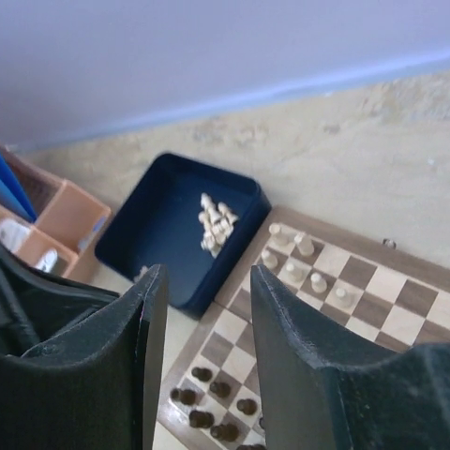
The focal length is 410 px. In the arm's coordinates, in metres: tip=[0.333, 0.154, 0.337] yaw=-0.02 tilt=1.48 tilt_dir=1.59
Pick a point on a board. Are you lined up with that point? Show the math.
Board: at (419, 304)
Where the gripper would land if lowered straight down: (350, 408)
Gap right in the picture ≈ 0.084 m
Gap up in the picture ≈ 0.084 m
Picture right, in the arm's axes = (cos(yaw), sin(yaw)) = (cos(-0.02), sin(-0.02)) = (1.000, -0.020)
Picture up, in the arm's axes = (-sin(yaw), cos(yaw)) = (0.020, 1.000)
Move = gap right · picture right + gap up · picture up = 0.084 · (1.000, -0.020) + 0.084 · (0.020, 1.000) = (0.086, 0.082) m
Target = tip + move = (0.333, 0.154) + (0.086, 0.082) = (0.419, 0.236) m
Distance to move = √(0.086² + 0.082²) = 0.119 m
Lined up (within 0.02 m)? 0.119 ≥ 0.02, so no
